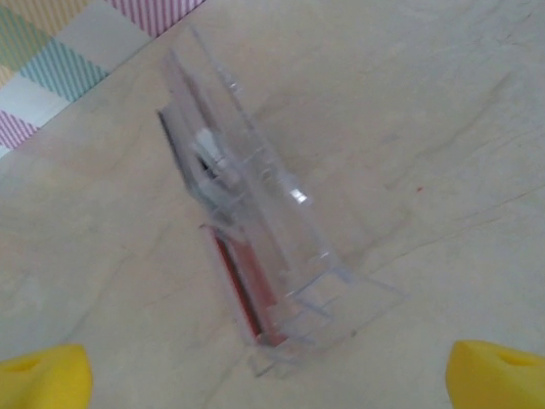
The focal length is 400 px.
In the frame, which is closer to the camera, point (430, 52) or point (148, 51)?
point (430, 52)

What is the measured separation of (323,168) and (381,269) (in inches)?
3.33

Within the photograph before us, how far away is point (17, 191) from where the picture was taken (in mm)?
587

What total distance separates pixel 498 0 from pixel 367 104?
0.319 feet

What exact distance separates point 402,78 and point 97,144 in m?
0.371

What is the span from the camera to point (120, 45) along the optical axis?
1.598 ft

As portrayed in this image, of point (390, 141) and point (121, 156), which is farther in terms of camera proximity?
point (121, 156)

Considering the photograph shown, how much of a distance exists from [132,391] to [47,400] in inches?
11.58

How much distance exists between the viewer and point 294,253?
0.281 meters

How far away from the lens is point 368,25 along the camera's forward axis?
0.995 feet

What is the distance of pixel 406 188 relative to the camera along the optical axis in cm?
25.0

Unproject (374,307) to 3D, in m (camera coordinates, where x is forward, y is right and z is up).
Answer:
(0.239, 0.061, -0.061)

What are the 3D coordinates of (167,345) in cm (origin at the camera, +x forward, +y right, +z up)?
(32.5, -8.7, -11.6)

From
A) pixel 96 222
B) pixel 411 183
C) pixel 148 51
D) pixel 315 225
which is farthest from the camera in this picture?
pixel 148 51

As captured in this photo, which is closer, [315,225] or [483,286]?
[483,286]

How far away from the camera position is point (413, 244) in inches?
9.34

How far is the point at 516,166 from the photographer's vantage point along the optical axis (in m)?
0.219

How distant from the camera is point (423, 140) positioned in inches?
9.95

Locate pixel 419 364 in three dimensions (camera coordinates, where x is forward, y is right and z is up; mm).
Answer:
(217, 80, -87)

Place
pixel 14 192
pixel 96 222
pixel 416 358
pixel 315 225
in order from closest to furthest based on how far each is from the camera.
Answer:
1. pixel 416 358
2. pixel 315 225
3. pixel 96 222
4. pixel 14 192

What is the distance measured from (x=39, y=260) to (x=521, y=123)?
1.696 feet

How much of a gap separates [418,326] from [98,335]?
30.0 cm

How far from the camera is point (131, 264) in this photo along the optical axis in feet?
1.255
